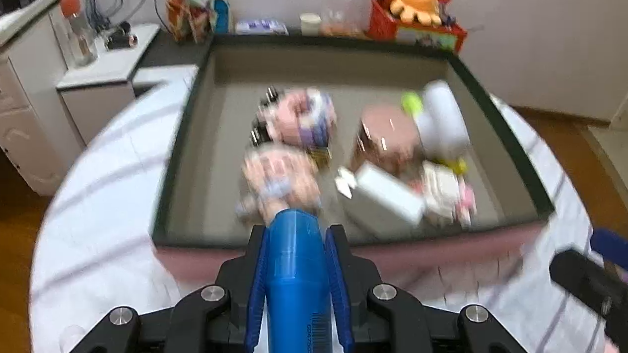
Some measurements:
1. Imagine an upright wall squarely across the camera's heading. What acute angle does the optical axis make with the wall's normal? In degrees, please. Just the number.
52
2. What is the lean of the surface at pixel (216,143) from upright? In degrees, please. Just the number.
88
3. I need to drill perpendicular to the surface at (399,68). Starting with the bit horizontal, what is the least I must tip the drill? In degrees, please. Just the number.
13
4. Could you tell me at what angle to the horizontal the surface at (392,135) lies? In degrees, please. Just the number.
4
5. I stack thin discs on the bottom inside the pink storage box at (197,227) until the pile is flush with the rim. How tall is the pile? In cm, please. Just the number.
5
